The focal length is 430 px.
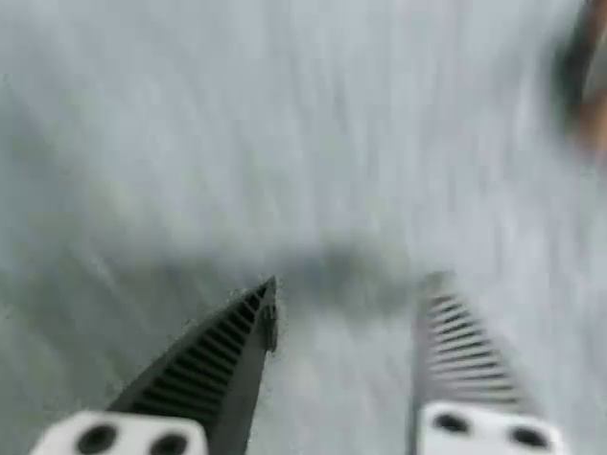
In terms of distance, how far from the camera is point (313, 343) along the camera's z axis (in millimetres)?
150

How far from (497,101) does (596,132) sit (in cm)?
3.5

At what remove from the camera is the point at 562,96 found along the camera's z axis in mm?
163

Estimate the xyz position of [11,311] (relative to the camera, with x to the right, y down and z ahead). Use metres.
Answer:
(-0.109, 0.032, 0.163)

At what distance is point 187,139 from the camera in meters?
0.171

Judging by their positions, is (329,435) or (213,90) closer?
(329,435)

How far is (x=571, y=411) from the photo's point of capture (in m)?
0.138

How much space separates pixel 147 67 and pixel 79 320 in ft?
0.341

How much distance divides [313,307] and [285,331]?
0.042 feet

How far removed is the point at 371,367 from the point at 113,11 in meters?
0.180

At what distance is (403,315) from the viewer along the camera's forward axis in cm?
14.9

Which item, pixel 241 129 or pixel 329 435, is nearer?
pixel 329 435

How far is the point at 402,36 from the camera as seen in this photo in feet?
0.569

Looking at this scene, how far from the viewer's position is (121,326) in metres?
0.158

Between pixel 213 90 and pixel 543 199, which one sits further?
pixel 213 90

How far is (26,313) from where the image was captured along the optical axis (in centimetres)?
16.2

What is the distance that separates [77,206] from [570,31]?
0.672ft

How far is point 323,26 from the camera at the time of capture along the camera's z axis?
177 mm

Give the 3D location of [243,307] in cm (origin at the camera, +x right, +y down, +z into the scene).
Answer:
(-1.7, 2.2, 12.0)

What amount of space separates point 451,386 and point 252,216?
0.098 m

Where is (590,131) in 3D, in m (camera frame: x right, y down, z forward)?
(0.101, -0.034, 0.153)
